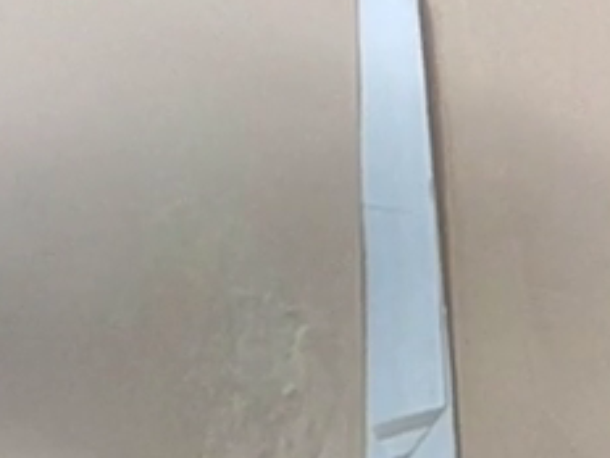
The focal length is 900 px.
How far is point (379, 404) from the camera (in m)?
0.136
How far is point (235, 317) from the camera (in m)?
0.141
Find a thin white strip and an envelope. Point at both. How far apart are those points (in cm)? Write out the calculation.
Thin white strip: pixel (411, 372), depth ≈ 13.5 cm
Envelope: pixel (159, 298), depth ≈ 14.4 cm
Gap in the image plane ≈ 4.1 cm
Depth gap = 14.4 - 13.5 = 0.9 cm
Total distance = √(gap in the image plane² + depth gap²) = √(4.1² + 0.9²) = 4.2 cm
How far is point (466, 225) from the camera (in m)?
0.136
